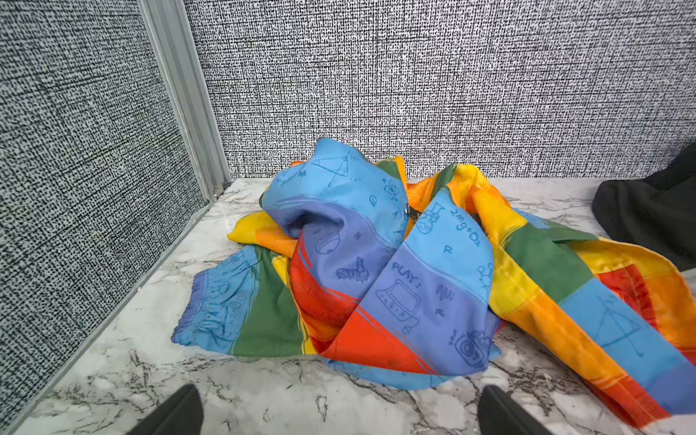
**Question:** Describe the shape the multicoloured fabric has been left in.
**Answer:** It is in an irregular, crumpled heap with a part trailing off to the right.

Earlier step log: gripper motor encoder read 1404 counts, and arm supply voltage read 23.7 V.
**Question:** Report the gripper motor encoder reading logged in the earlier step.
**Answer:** The gripper motor encoder read 1404 counts.

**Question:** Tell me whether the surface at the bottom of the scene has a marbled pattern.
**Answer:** Yes, the surface has a marbled pattern.

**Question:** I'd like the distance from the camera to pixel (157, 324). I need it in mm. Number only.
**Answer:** 242

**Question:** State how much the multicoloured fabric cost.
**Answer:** Can't tell from the photo.

